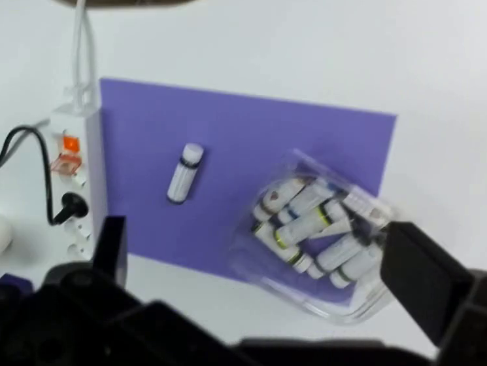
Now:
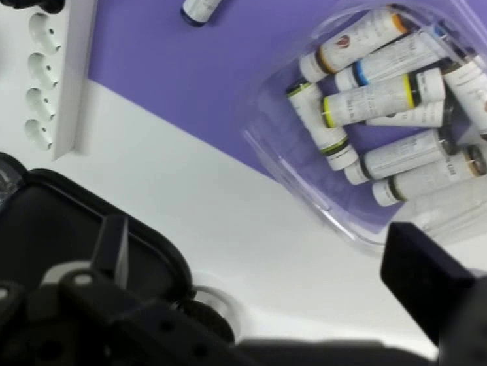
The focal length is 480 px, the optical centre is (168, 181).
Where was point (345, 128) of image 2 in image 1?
[297, 244]
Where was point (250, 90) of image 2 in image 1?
[227, 233]
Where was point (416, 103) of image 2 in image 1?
[329, 222]
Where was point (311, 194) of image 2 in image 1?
[290, 293]
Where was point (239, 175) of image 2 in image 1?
[239, 291]
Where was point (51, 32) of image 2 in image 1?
[79, 227]
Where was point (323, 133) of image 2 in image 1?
[283, 252]
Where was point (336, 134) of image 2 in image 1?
[292, 250]
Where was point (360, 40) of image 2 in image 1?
[283, 192]
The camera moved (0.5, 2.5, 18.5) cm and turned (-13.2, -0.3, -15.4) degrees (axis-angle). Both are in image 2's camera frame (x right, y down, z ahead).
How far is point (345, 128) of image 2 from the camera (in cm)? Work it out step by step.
Match in image 1: (297, 244)
Lens distortion: small
Without the rotation = (297, 244) rotated by (13.2, 0.3, 15.4) degrees = (292, 166)
Parallax in x = 292 - 345 = -53 px
Pixels from centre = 292 - 168 = 124 px
Depth = (focal length × move right - pixels from centre × move ahead) / parallax = (480 × 0.5 - 124 × 18.5) / (-53) = (240 - 2294) / (-53) = -2054 / (-53) = 38.8 cm
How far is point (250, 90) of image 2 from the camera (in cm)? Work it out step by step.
Match in image 1: (227, 233)
Lens distortion: small
Without the rotation = (227, 233) rotated by (13.2, 0.3, 15.4) degrees = (228, 137)
Parallax in y = 137 - 90 = 47 px
Pixels from centre = 137 - 181 = -44 px
Depth = (focal length × move down - pixels from centre × move ahead) / parallax = (480 × 2.5 - (-44) × 18.5) / 47 = (1200 - (-814)) / 47 = 2014 / 47 = 42.9 cm
